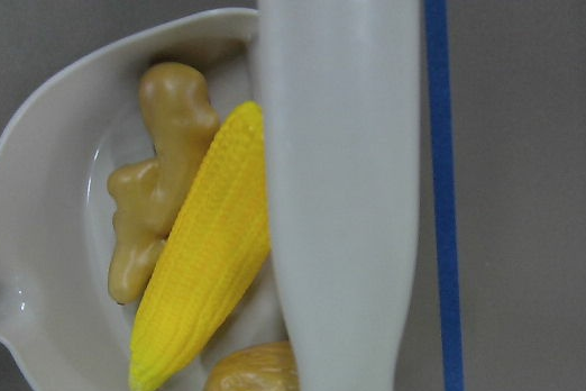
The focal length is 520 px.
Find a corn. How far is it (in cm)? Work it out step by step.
Pixel: (216, 249)
Edges: (168, 237), (255, 277)
Apparent size = sqrt((255 - 168)**2 + (277 - 237)**2) = 96 px
Physical size ~ 4.8 cm
Depth = focal length * physical size / apparent size = 520 * 4.8 / 96 = 26.0 cm
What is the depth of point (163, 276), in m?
0.267
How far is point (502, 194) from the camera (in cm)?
25.2
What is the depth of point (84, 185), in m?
0.315
